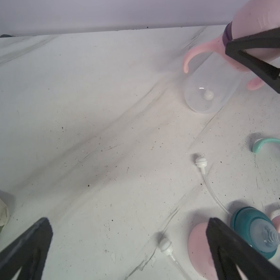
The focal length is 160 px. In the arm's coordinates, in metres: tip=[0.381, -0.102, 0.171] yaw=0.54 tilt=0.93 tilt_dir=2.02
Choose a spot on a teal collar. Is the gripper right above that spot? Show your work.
Teal collar: pixel (251, 227)
Spot straight below the gripper: (119, 222)
Offset right in the picture ≈ 0.187 m
Offset up in the picture ≈ -0.006 m
Picture right, in the arm's axes = (cos(yaw), sin(yaw)) = (cos(0.54), sin(0.54)) = (0.858, 0.514)
Picture up, in the arm's axes = (-sin(yaw), cos(yaw)) = (-0.514, 0.858)
Move = offset right * picture right + offset up * picture up = 0.187 * (0.858, 0.514) + (-0.006) * (-0.514, 0.858) = (0.164, 0.091) m
Goal = tip + move = (0.381, -0.102) + (0.164, 0.091) = (0.545, -0.011) m
Distance to move = sqrt(0.164^2 + 0.091^2) = 0.188 m
Lined up (within 0.02 m)? 0.188 >= 0.02, so no
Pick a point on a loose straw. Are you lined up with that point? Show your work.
Loose straw: pixel (202, 162)
Spot straight below the gripper: (119, 222)
Offset right in the picture ≈ 0.136 m
Offset up in the picture ≈ 0.085 m
Picture right, in the arm's axes = (cos(yaw), sin(yaw)) = (cos(0.54), sin(0.54)) = (0.858, 0.514)
Picture up, in the arm's axes = (-sin(yaw), cos(yaw)) = (-0.514, 0.858)
Move = offset right * picture right + offset up * picture up = 0.136 * (0.858, 0.514) + 0.085 * (-0.514, 0.858) = (0.073, 0.143) m
Goal = tip + move = (0.381, -0.102) + (0.073, 0.143) = (0.454, 0.041) m
Distance to move = sqrt(0.073^2 + 0.143^2) = 0.161 m
Lined up (within 0.02 m)? 0.161 >= 0.02, so no
